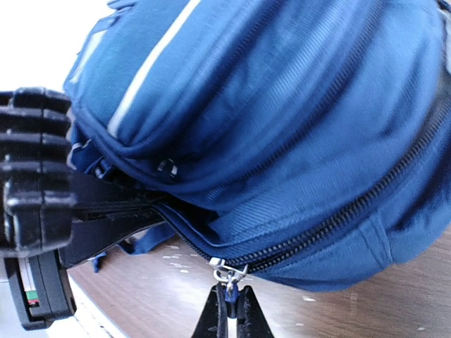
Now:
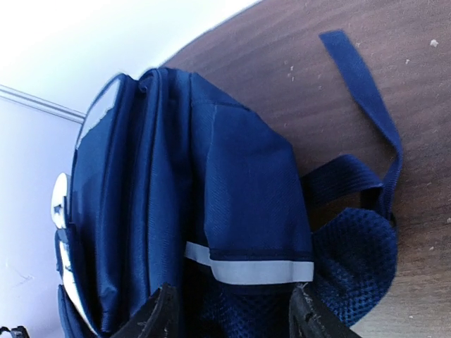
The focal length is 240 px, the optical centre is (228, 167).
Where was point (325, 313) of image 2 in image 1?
on the gripper
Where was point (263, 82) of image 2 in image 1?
out of view
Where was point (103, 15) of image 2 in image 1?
out of view
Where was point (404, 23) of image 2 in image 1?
out of view
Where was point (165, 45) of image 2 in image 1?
out of view
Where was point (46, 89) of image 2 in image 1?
out of view
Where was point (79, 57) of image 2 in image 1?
out of view
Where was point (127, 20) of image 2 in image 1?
out of view
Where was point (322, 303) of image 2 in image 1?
on the gripper
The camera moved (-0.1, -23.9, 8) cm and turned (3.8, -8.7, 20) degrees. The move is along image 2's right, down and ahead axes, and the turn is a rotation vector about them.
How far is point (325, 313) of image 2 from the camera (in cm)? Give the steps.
In image 1: it moves with the camera, so can't triangulate
Estimated depth: about 6.3 cm
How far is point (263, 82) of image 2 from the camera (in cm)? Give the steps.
In image 1: out of view, so can't triangulate
Estimated depth: about 23.6 cm
